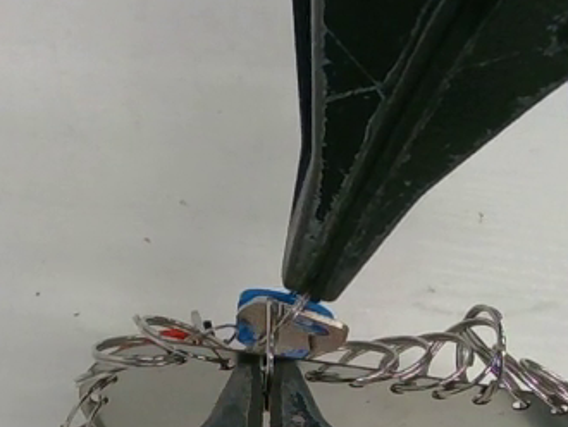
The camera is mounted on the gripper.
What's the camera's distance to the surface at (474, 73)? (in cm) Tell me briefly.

Looks like 8.5 centimetres.

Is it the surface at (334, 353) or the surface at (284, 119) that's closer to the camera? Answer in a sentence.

The nearer one is the surface at (334, 353).

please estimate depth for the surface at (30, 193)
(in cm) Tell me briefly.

Approximately 25.7 centimetres.

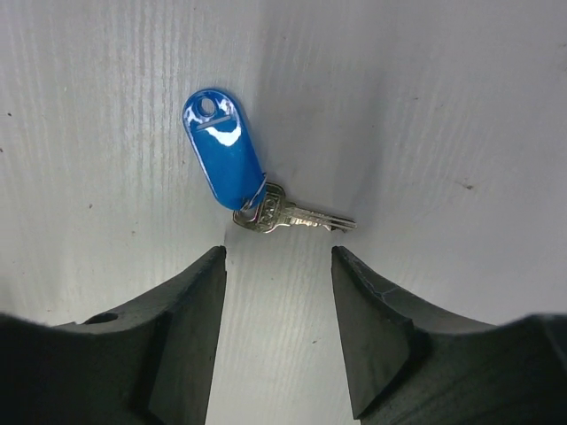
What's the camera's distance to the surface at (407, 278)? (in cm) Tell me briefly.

Looks like 16.4 centimetres.

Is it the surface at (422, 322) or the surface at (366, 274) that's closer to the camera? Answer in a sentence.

The nearer one is the surface at (422, 322).

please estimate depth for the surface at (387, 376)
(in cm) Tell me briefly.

Approximately 7.2 centimetres.

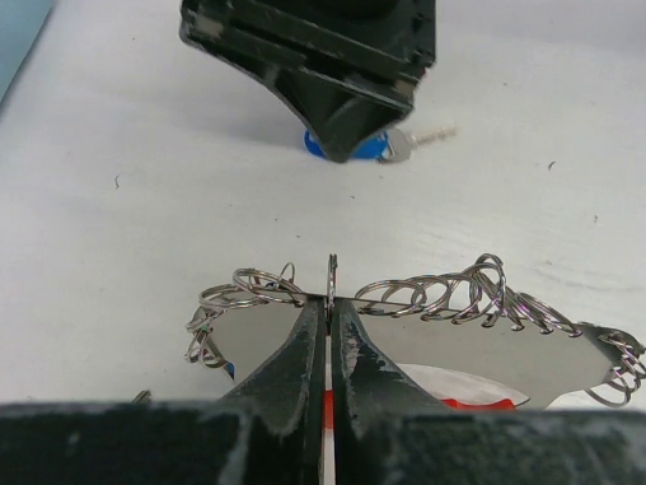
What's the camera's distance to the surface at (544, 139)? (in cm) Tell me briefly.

Looks like 28.5 centimetres.

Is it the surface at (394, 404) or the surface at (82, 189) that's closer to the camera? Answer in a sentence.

The nearer one is the surface at (394, 404).

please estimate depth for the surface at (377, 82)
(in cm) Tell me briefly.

Approximately 20.2 centimetres.

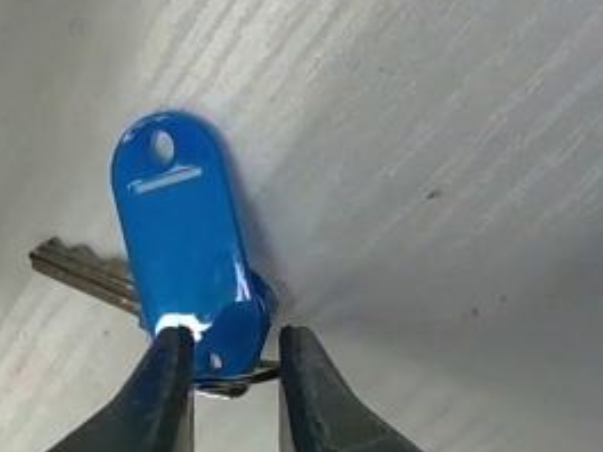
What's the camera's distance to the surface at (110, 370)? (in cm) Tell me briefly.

Looks like 17.6 centimetres.

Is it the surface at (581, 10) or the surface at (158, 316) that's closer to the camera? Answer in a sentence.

The nearer one is the surface at (581, 10).

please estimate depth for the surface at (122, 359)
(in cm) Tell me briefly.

Approximately 17.4 centimetres.

